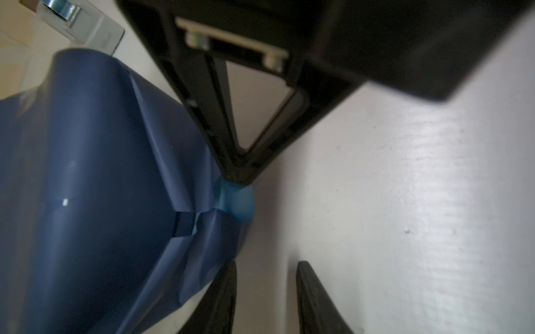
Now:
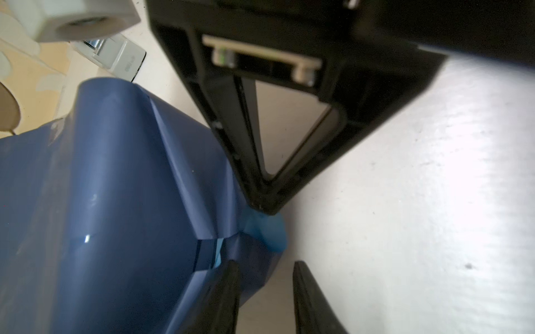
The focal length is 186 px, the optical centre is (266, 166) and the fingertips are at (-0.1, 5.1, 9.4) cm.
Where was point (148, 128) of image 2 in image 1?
[127, 102]
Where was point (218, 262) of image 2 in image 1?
[194, 231]
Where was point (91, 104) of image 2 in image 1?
[68, 75]
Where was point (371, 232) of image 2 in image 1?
[334, 207]
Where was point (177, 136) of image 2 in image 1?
[155, 111]
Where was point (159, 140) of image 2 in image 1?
[138, 114]
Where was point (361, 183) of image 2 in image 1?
[328, 164]
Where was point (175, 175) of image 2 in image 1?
[153, 149]
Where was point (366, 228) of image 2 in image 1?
[330, 203]
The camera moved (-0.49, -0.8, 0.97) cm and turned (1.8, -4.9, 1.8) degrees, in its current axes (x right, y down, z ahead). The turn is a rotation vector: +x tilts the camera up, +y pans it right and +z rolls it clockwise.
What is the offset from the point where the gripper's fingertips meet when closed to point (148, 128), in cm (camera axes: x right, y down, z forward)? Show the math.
In image 1: (127, 102)
Lens distortion: small, but non-square pixels can throw off triangulation
Estimated depth ≈ 8.6 cm
Right of the camera = (x − centre x) × depth / focal length = (148 − 266) × 8.6 / 186 = -5.5 cm
Down from the camera = (y − centre y) × depth / focal length = (128 − 166) × 8.6 / 186 = -1.8 cm
From the fingertips = (right, down, depth) − fingertips = (-5.5, -1.8, 8.6) − (-0.1, 5.1, 9.4) = (-5.4, -6.9, -0.8) cm
Is that point where the fingertips would close? no
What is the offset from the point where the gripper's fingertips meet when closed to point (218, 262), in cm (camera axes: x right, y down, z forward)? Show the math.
In image 1: (194, 231)
Lens distortion: small
With the camera's turn undone = (194, 231) rotated by (-1.8, 4.9, -1.8) degrees = (213, 238)
Shift in y = 238 − 262 = -24 px
Pixels from centre = 238 − 166 = 72 px
Depth = (focal length × move down − pixels from centre × move ahead) / shift = (186 × (-0.8) − 72 × 0.97) / (-24) = (-148.8 − 69.84) / (-24) = -218.64 / (-24) = 9.1 cm
Right of the camera ≈ -2.3 cm
Down from the camera ≈ 4.4 cm
From the fingertips = (right, down, depth) − fingertips = (-2.3, 4.4, 9.1) − (-0.1, 5.1, 9.4) = (-2.2, -0.7, -0.3) cm
Is that point where the fingertips would close? maybe
